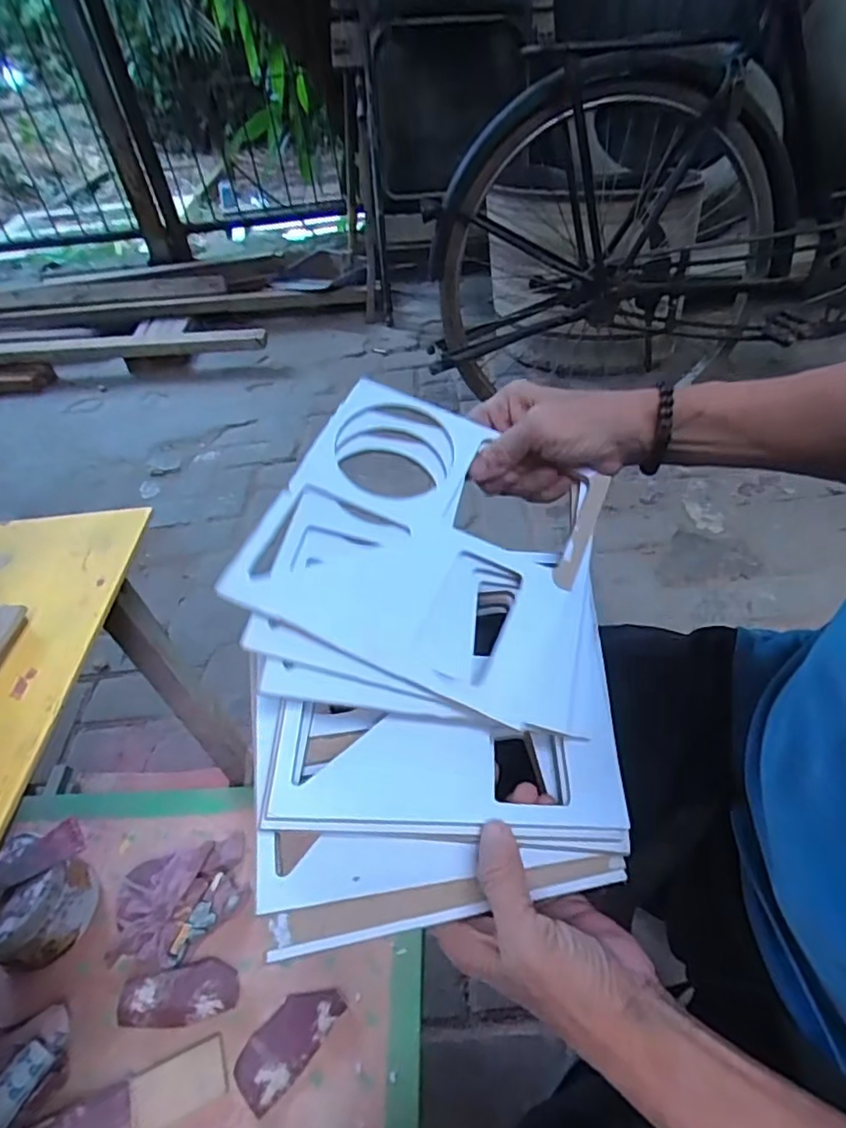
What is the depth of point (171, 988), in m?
0.534
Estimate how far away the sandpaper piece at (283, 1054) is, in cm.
51.8
